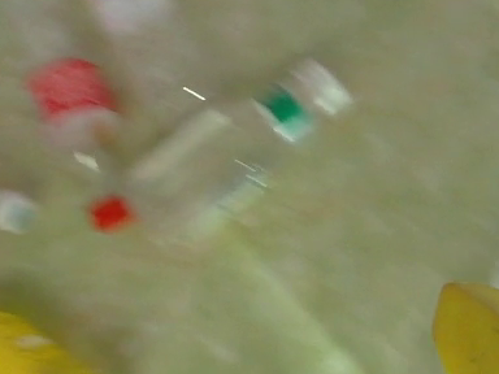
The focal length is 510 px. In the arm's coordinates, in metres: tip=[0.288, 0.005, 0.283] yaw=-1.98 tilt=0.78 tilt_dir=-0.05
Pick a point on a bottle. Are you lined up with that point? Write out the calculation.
Bottle: pixel (208, 170)
Where the gripper would land if lowered straight down: (326, 276)
Offset right in the picture ≈ -0.080 m
Offset up in the picture ≈ 0.080 m
Picture right, in the arm's axes = (cos(yaw), sin(yaw)) = (cos(-1.98), sin(-1.98)) = (-0.398, -0.917)
Picture up, in the arm's axes = (-sin(yaw), cos(yaw)) = (0.917, -0.398)
Move = offset right × picture right + offset up × picture up = -0.080 × (-0.398, -0.917) + 0.080 × (0.917, -0.398) = (0.105, 0.042) m
New position = tip + move = (0.288, 0.005) + (0.105, 0.042) = (0.393, 0.047) m
Distance to move = √(0.105² + 0.042²) = 0.113 m
Lined up (within 0.02 m)? 0.113 ≥ 0.02, so no
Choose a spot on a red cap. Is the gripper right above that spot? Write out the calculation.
Red cap: pixel (113, 213)
Where the gripper would land if lowered straight down: (326, 276)
Offset right in the picture ≈ -0.142 m
Offset up in the picture ≈ 0.046 m
Picture right, in the arm's axes = (cos(yaw), sin(yaw)) = (cos(-1.98), sin(-1.98)) = (-0.398, -0.917)
Picture up, in the arm's axes = (-sin(yaw), cos(yaw)) = (0.917, -0.398)
Move = offset right × picture right + offset up × picture up = -0.142 × (-0.398, -0.917) + 0.046 × (0.917, -0.398) = (0.099, 0.112) m
New position = tip + move = (0.288, 0.005) + (0.099, 0.112) = (0.387, 0.117) m
Distance to move = √(0.099² + 0.112²) = 0.149 m
Lined up (within 0.02 m)? 0.149 ≥ 0.02, so no
